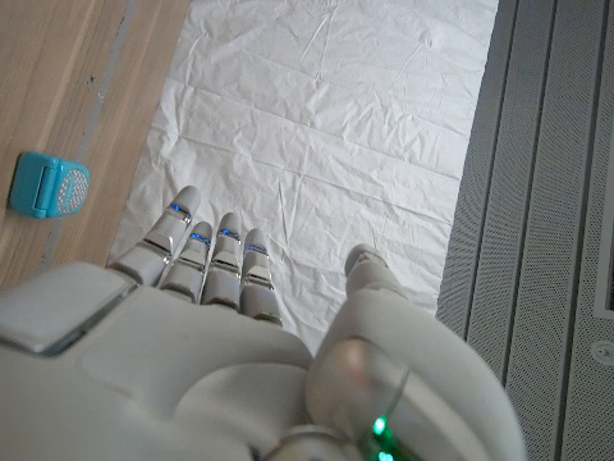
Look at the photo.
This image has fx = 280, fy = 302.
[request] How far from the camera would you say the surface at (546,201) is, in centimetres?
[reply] 142.1
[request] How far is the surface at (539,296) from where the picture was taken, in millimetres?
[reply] 1334
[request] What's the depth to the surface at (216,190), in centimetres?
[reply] 61.9
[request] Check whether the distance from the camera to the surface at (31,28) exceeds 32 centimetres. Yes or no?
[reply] No
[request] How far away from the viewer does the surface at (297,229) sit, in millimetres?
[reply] 691
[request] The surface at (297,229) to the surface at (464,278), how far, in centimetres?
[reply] 130.3
